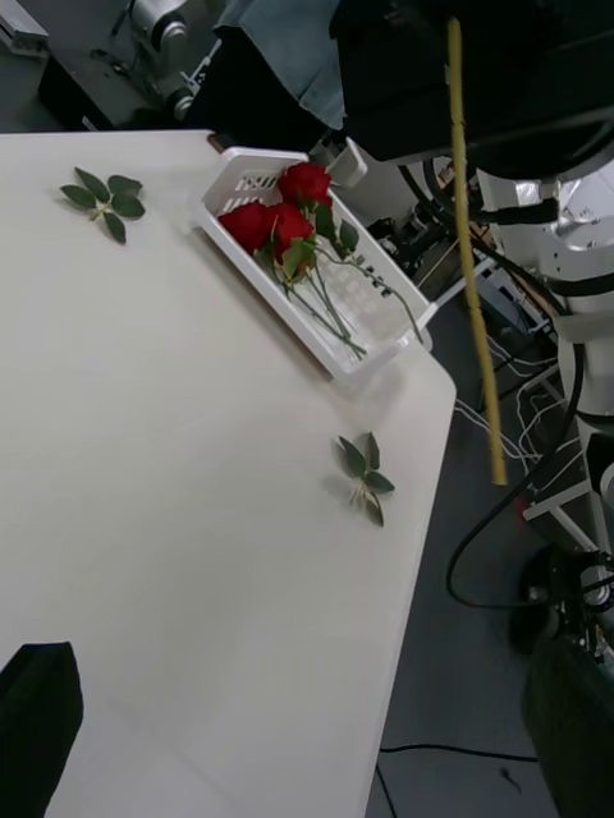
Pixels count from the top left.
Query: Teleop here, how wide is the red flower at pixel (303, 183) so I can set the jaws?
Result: About 83 millimetres, judging by the image.
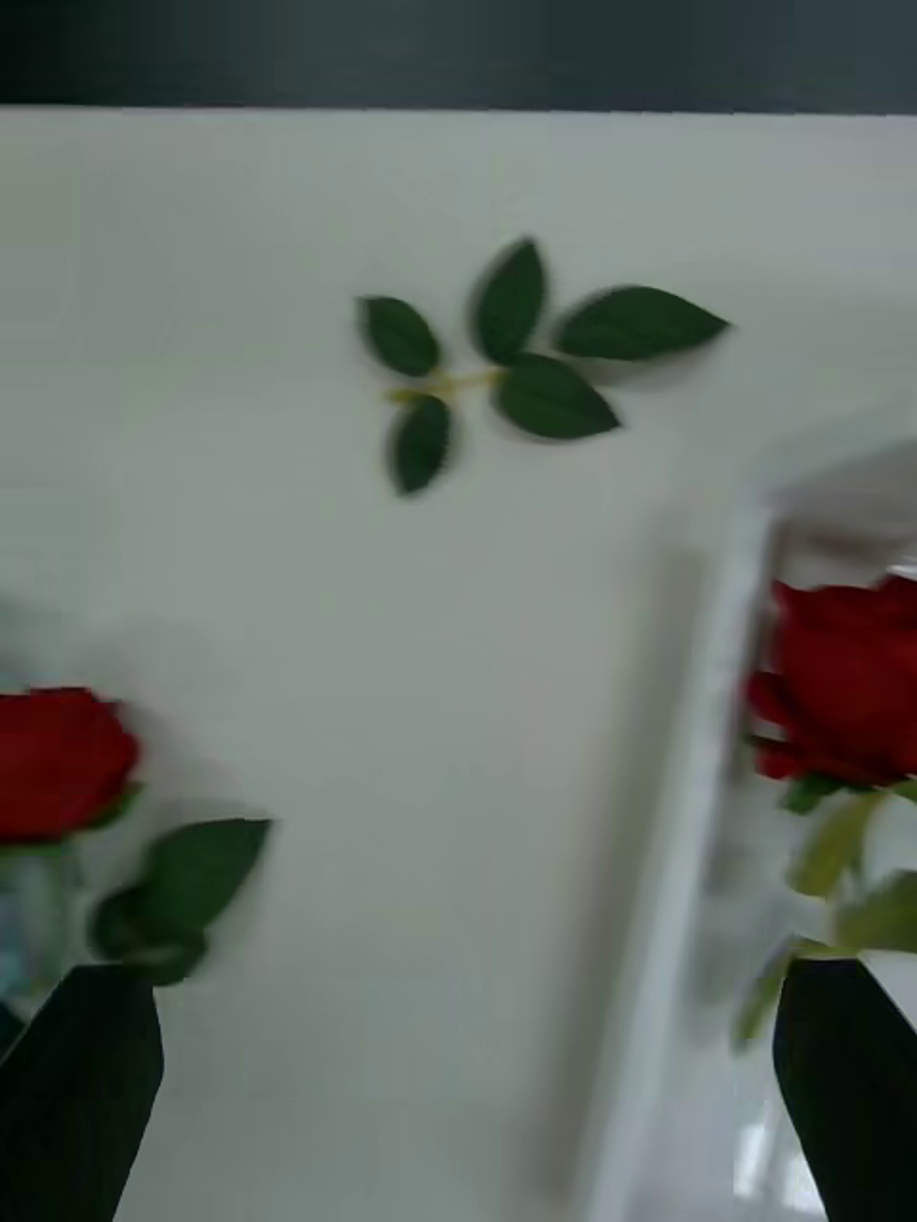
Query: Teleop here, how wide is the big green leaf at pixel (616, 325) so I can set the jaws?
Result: About 33 millimetres, judging by the image.
